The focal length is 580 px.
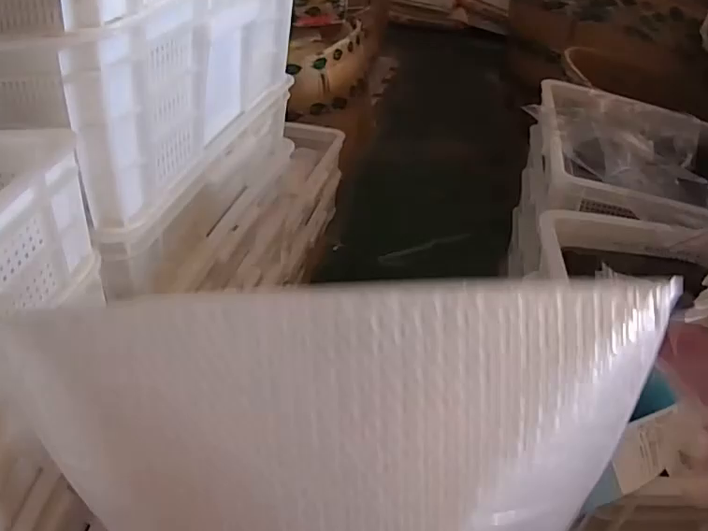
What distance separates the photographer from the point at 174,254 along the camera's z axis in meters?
0.534

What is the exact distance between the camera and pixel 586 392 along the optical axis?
0.208 m

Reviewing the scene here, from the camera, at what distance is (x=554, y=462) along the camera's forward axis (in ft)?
0.707

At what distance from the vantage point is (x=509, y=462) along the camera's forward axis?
0.677 ft

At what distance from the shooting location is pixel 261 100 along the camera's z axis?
680mm

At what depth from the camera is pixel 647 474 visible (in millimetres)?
371

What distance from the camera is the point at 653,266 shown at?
2.196ft

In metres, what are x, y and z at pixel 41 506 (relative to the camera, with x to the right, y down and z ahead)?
(-0.233, 0.163, 0.349)

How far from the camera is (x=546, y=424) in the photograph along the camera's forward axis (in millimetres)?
207

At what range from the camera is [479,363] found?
0.205 metres
